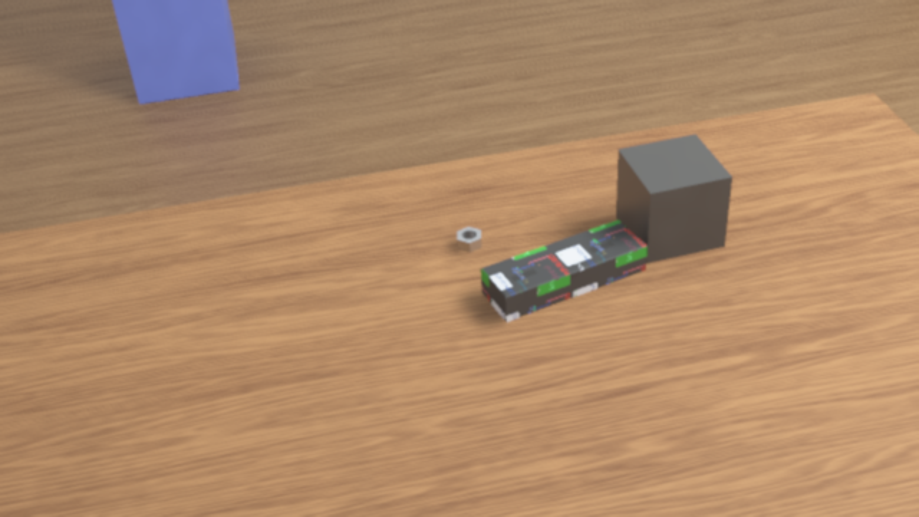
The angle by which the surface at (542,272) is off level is 0°.
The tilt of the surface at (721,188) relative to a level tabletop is 90°.
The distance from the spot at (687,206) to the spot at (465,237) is 0.151 meters.
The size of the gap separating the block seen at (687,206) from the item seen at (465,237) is 0.096 meters.
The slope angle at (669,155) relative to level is 0°.
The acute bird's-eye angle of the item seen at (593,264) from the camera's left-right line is 26°.
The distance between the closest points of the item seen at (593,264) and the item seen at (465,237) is 0.043 meters.
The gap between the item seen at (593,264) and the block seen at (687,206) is 0.005 meters.
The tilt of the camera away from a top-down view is 52°.
